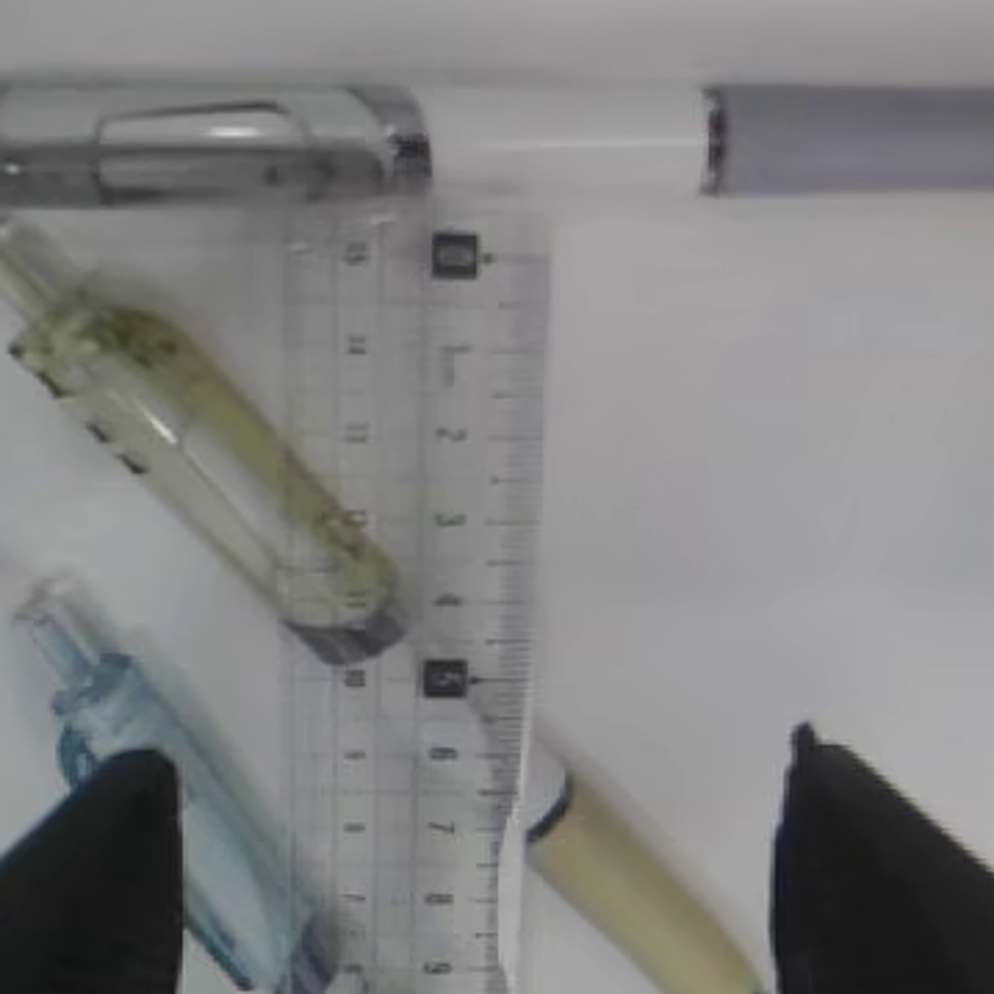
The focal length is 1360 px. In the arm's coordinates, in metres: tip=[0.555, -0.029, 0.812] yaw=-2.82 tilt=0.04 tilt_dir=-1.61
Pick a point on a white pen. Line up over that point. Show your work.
White pen: pixel (15, 142)
Where the gripper would land: (470, 622)
Error right in the picture ≈ -0.047 m
Error up in the picture ≈ 0.057 m
Picture right, in the arm's axes = (cos(yaw), sin(yaw)) = (cos(-2.82), sin(-2.82)) = (-0.949, -0.316)
Picture up, in the arm's axes = (-sin(yaw), cos(yaw)) = (0.316, -0.949)
Move = error right × picture right + error up × picture up = -0.047 × (-0.949, -0.316) + 0.057 × (0.316, -0.949) = (0.063, -0.039) m
Target = tip + move = (0.555, -0.029) + (0.063, -0.039) = (0.618, -0.068) m
Length of the move = √(0.063² + (-0.039)²) = 0.074 m
Lined up before moving (within 0.02 m)? 0.074 ≥ 0.02, so no
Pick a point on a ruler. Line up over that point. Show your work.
Ruler: pixel (413, 303)
Where the gripper would land: (470, 622)
Error right in the picture ≈ -0.007 m
Error up in the picture ≈ 0.038 m
Picture right, in the arm's axes = (cos(yaw), sin(yaw)) = (cos(-2.82), sin(-2.82)) = (-0.949, -0.316)
Picture up, in the arm's axes = (-sin(yaw), cos(yaw)) = (0.316, -0.949)
Move = error right × picture right + error up × picture up = -0.007 × (-0.949, -0.316) + 0.038 × (0.316, -0.949) = (0.019, -0.034) m
Target = tip + move = (0.555, -0.029) + (0.019, -0.034) = (0.574, -0.063) m
Length of the move = √(0.019² + (-0.034)²) = 0.039 m
Lined up before moving (within 0.02 m)? 0.039 ≥ 0.02, so no
